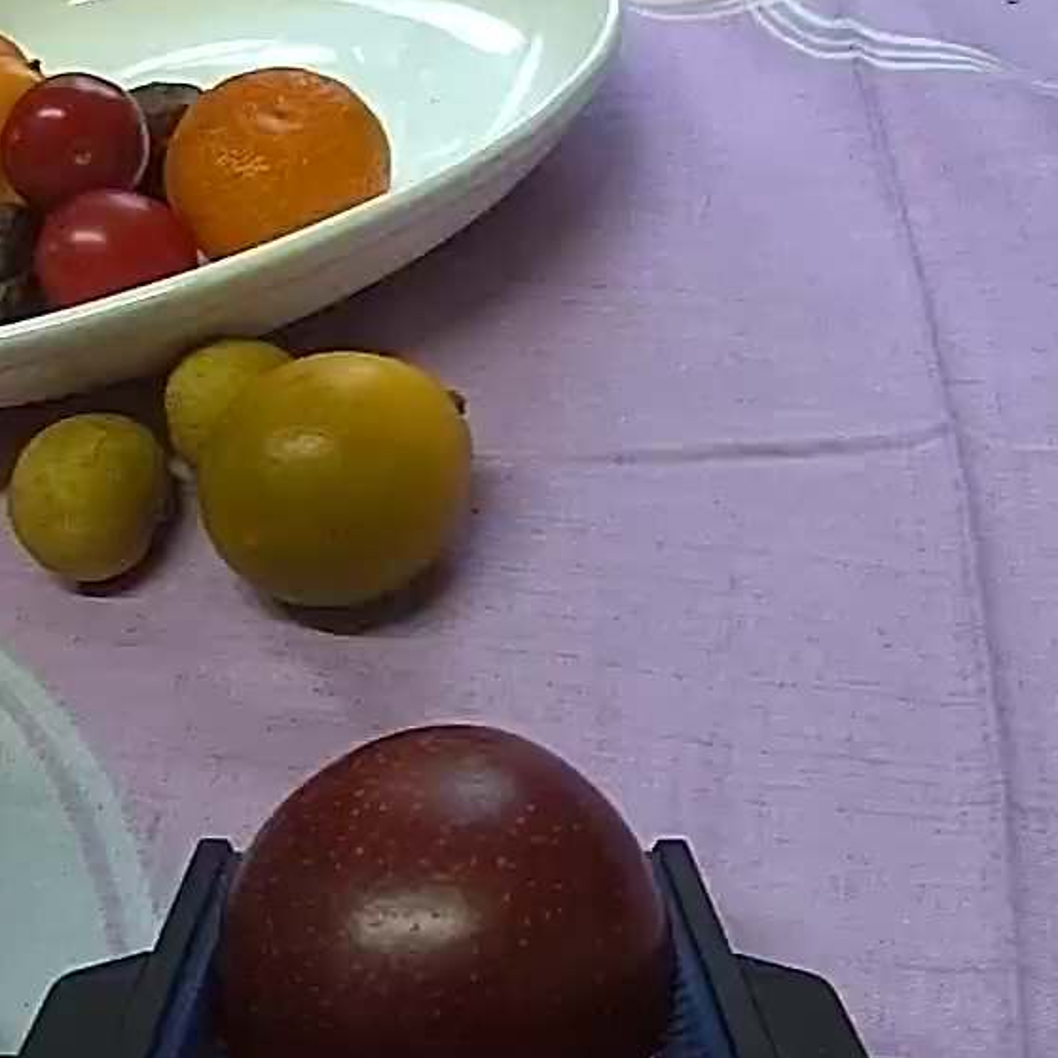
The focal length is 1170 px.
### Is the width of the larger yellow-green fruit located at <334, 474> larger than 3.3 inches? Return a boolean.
False

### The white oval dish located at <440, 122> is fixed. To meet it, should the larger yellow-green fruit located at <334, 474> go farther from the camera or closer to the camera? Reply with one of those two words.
Farther

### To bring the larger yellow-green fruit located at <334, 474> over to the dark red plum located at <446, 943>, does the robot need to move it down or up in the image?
Down

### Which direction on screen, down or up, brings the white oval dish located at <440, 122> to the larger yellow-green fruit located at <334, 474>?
Down

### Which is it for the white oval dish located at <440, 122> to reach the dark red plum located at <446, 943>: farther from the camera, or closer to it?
Closer

